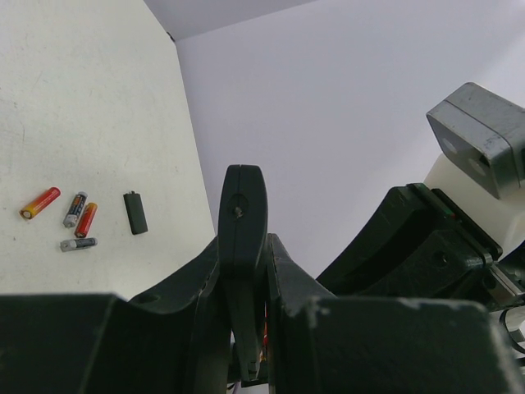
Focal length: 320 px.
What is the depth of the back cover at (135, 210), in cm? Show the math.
True span ≈ 5.9 cm
Opposite edges: (131, 191), (140, 233)
Span in pixels = √((140 - 131)² + (233 - 191)²) = 43 px
Depth = focal length · true span / span in pixels = 320 · 5.9 / 43 = 43.9 cm
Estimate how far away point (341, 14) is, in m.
0.854
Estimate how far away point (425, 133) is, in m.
0.810
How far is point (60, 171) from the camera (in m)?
0.320
